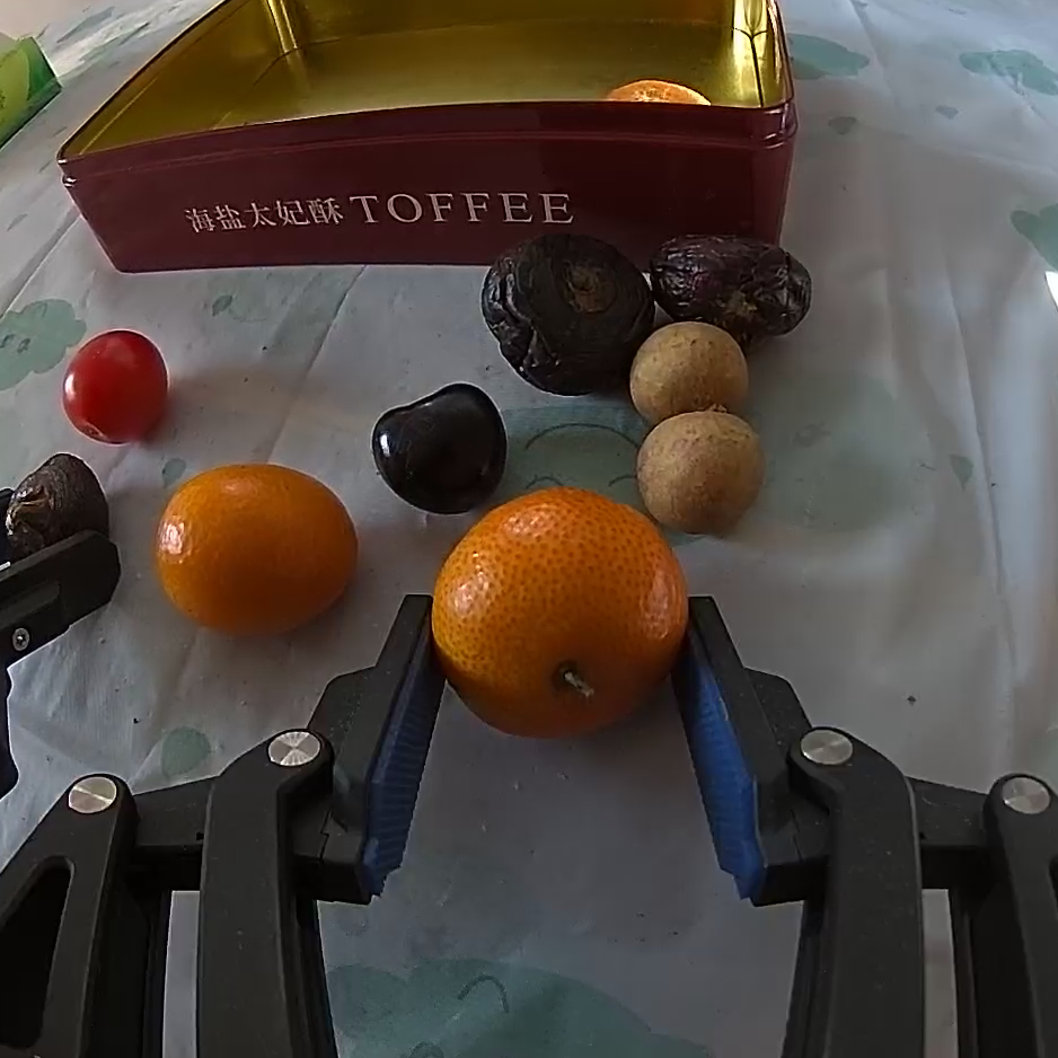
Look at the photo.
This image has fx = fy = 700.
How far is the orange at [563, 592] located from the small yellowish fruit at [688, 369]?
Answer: Best guess: 6.0 centimetres.
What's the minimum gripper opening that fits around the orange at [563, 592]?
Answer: Best guess: 4.0 centimetres.
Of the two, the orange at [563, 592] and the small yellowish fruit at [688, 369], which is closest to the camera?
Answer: Going with the orange.
